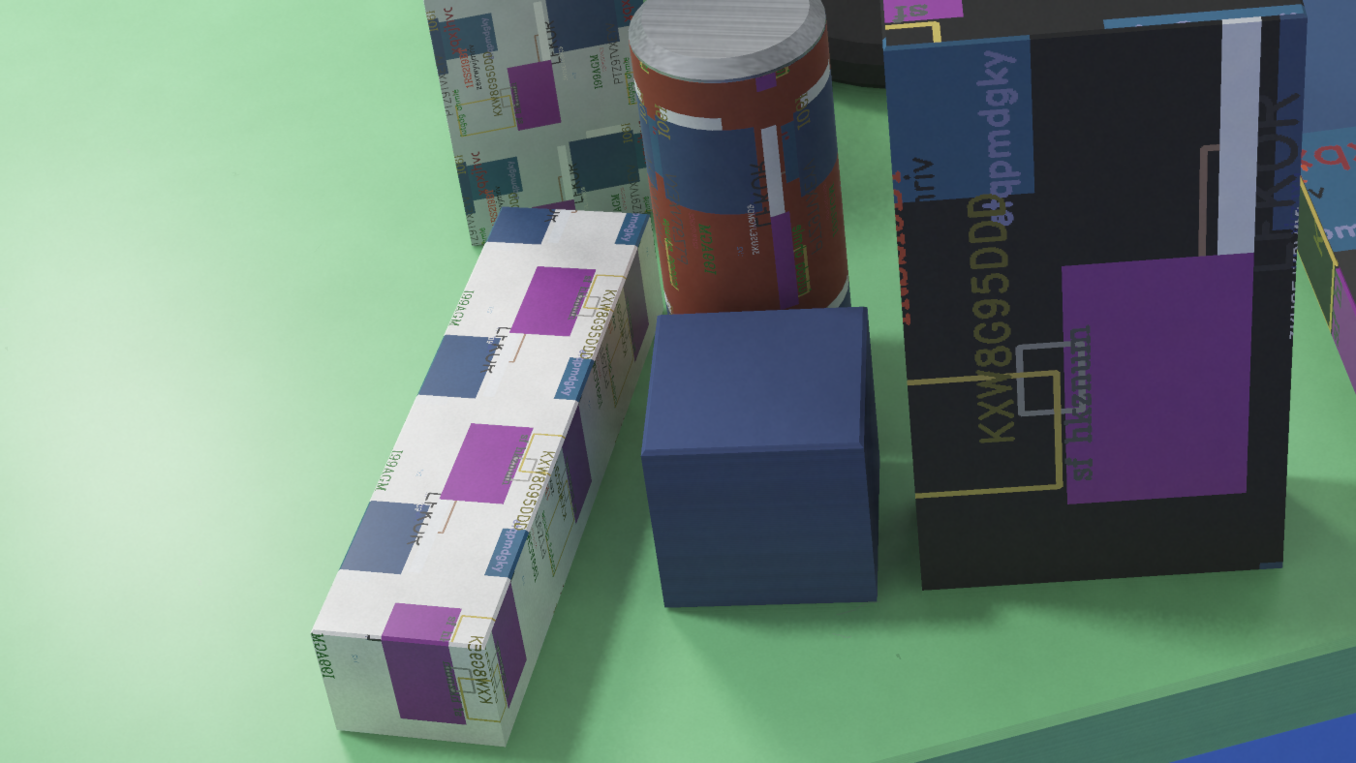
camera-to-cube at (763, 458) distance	719 mm.
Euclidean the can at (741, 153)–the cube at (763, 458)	82 mm.
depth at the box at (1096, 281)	682 mm.
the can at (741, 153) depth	735 mm.
